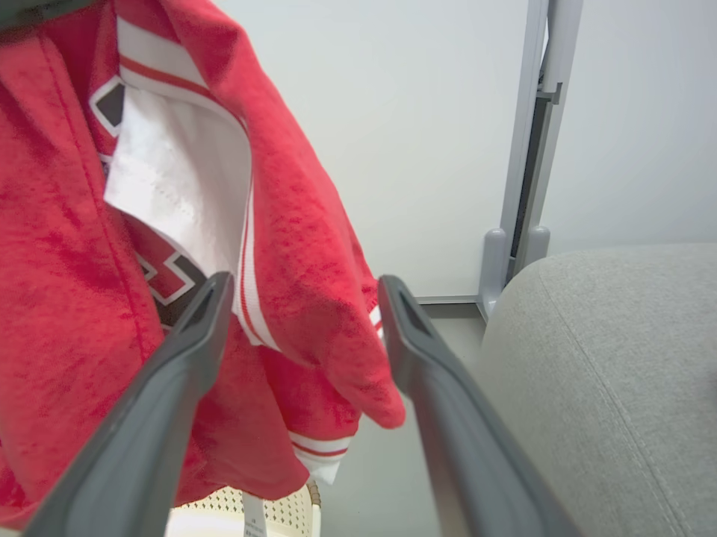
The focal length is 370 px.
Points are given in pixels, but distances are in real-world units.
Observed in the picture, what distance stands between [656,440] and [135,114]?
354 mm

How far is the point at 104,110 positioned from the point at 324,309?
0.326 ft

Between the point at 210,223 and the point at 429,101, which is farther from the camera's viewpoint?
the point at 429,101

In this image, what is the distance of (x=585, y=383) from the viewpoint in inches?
12.81

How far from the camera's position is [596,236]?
0.775 metres

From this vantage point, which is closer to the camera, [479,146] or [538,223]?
[479,146]

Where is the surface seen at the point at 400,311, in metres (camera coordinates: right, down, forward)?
(0.009, 0.010, 0.084)

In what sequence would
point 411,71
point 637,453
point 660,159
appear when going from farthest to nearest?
point 660,159, point 411,71, point 637,453

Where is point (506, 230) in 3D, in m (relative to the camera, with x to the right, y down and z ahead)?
(0.290, -0.078, 0.770)

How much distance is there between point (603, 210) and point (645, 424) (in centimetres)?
58.0

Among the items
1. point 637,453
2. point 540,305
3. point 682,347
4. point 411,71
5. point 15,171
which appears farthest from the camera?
point 411,71

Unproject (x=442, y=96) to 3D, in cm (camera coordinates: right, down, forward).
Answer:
(14.0, -29.3, 63.6)

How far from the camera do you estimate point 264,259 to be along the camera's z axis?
110 mm

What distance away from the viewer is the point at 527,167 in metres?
0.706

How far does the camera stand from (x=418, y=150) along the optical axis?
2.236 ft

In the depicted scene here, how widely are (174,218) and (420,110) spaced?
610 millimetres

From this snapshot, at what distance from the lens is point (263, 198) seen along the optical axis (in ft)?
0.349

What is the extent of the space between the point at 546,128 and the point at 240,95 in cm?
69.4

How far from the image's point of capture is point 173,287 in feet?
0.440

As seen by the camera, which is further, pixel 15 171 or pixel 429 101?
pixel 429 101

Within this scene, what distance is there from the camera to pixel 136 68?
0.108 metres

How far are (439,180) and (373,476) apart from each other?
52.9cm

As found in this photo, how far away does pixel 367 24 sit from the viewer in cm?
57.7
